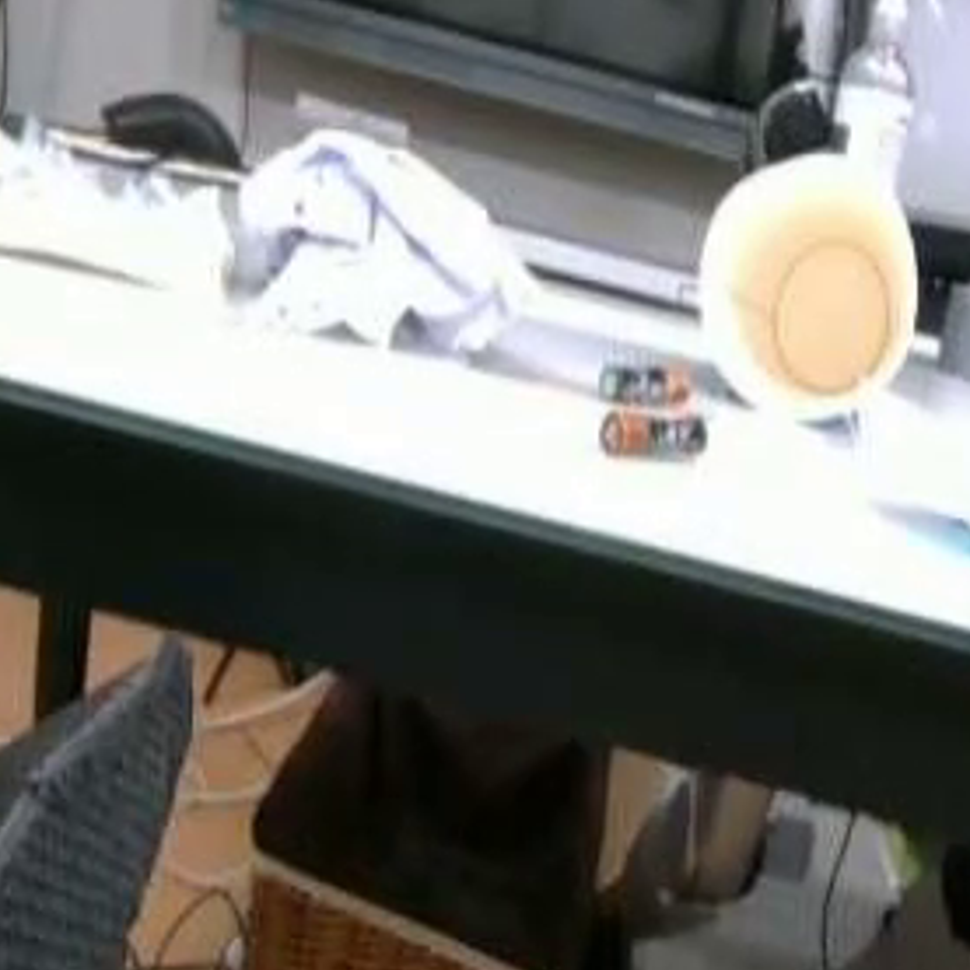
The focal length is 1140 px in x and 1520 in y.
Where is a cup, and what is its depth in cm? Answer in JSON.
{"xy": [821, 278], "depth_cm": 48.4}
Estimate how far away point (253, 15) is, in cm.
235.0
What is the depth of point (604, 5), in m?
2.34
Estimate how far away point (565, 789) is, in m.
1.41
